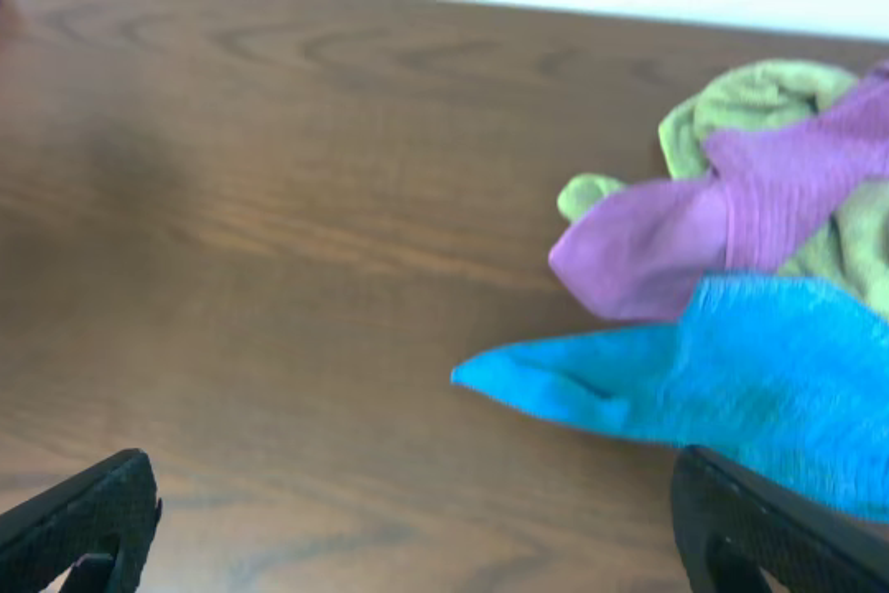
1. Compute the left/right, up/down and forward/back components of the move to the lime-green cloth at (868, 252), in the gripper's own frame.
Right 29.9 centimeters, down 4.7 centimeters, forward 25.4 centimeters.
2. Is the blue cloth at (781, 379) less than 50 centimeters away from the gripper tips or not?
Yes.
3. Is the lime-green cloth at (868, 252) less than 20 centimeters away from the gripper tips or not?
No.
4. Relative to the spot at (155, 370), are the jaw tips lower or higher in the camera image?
Lower.
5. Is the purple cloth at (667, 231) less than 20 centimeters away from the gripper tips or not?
No.
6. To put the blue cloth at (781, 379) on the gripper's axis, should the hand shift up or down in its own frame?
Down.
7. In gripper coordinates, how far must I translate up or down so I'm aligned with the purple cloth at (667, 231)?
Down 4.2 centimeters.
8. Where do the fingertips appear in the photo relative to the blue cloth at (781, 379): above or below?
Below.
